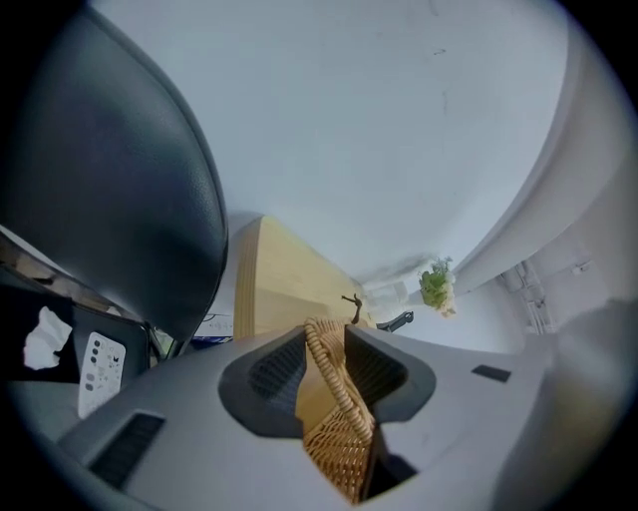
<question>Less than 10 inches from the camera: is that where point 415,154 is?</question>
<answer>Yep.</answer>
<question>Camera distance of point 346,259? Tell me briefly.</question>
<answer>Roughly 13.7 inches from the viewpoint.</answer>
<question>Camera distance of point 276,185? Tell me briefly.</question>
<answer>6.1 inches.</answer>
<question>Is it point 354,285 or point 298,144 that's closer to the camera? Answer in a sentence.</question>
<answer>That would be point 298,144.</answer>
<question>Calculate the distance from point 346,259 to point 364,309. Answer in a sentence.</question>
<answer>The distance is about 8.4 inches.</answer>
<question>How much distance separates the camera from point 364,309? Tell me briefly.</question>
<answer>Roughly 18.0 inches from the viewpoint.</answer>
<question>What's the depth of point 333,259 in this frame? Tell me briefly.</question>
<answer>Close to 13.1 inches.</answer>
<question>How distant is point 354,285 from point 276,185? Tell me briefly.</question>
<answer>Roughly 14.8 inches.</answer>
